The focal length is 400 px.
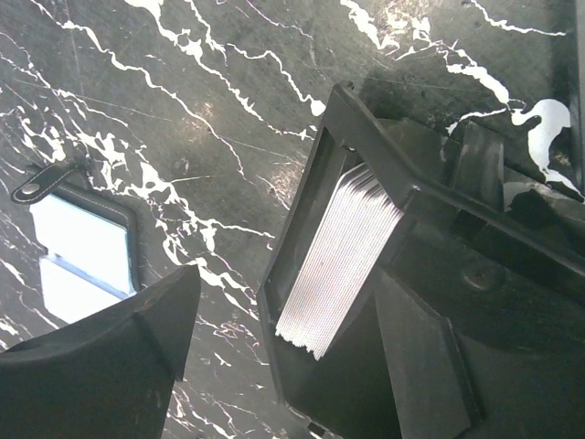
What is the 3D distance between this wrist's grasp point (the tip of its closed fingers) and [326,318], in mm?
27

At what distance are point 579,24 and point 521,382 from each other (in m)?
0.108

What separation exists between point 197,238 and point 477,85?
18.0 cm

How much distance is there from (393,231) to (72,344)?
0.310 ft

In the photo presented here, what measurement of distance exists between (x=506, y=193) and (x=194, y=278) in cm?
12.5

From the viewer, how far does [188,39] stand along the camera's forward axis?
194 mm

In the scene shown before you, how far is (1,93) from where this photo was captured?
0.274 m

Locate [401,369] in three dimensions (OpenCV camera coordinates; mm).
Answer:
(32, 43, 113)

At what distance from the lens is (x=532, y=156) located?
154mm

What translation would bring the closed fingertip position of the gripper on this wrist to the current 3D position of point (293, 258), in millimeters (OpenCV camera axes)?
(3, -4, 21)

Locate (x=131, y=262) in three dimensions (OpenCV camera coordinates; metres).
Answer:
(-0.117, 0.032, 0.287)

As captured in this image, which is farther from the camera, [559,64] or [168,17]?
[168,17]

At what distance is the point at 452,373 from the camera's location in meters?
0.079

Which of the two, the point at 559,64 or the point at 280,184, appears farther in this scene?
the point at 280,184

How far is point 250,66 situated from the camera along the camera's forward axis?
187mm

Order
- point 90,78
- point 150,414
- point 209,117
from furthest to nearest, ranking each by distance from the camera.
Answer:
point 90,78 > point 209,117 > point 150,414

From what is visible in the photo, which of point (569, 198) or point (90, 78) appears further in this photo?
point (90, 78)

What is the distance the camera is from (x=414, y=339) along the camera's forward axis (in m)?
0.102

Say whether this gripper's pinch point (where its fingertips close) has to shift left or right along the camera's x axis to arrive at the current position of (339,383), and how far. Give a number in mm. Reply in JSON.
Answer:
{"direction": "right", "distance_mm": 22}

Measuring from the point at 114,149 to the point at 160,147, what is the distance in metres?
0.039

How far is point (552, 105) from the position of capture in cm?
14.3

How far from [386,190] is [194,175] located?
14.7 cm

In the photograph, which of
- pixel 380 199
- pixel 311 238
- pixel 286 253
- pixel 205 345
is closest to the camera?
pixel 380 199

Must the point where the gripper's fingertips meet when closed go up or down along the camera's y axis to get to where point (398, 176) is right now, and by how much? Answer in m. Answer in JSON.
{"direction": "up", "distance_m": 0.032}

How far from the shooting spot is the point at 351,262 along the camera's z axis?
143 mm

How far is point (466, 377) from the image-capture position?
0.073 metres

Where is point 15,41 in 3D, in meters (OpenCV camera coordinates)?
(-0.172, -0.110, 0.244)
